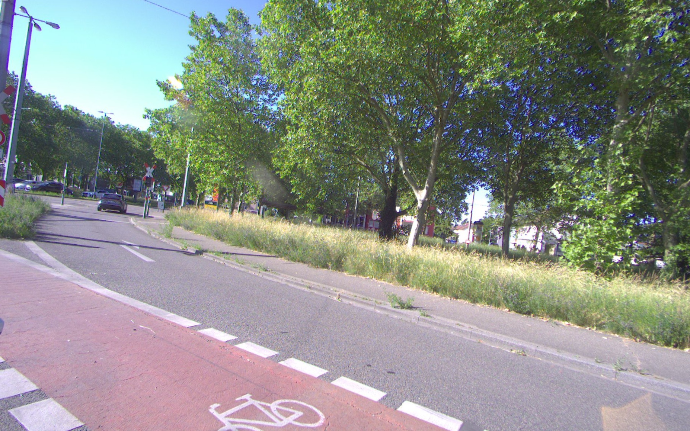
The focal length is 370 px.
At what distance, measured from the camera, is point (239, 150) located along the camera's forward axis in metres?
27.1

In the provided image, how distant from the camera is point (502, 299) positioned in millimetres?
8123

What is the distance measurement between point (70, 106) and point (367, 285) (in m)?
86.5

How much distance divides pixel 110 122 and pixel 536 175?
84.1m

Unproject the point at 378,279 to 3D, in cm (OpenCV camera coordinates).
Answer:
(96, 174, 1036)

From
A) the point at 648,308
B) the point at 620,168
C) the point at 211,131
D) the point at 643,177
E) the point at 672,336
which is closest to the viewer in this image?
the point at 672,336

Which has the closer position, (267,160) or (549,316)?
(549,316)

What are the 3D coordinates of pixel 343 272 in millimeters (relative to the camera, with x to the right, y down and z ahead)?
(-34, 1671, 11152)

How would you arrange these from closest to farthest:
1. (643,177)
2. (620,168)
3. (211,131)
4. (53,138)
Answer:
(620,168) → (643,177) → (211,131) → (53,138)

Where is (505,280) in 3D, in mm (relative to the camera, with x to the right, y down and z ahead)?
(3633, 1418, 8254)

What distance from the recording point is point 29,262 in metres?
7.54

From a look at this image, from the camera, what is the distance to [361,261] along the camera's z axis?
37.4ft

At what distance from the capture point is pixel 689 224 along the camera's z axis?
47.8 ft

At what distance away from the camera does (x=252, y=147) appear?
100ft

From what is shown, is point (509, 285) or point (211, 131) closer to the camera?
point (509, 285)

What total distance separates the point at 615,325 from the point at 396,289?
4525 mm

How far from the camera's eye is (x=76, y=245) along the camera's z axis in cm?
1095

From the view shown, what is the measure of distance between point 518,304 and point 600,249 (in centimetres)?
604

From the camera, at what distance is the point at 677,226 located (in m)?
14.7

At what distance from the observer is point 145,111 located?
75.0 feet

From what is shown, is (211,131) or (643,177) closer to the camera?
(643,177)

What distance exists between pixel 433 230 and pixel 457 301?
70696 mm

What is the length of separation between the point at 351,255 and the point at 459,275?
4.08 metres
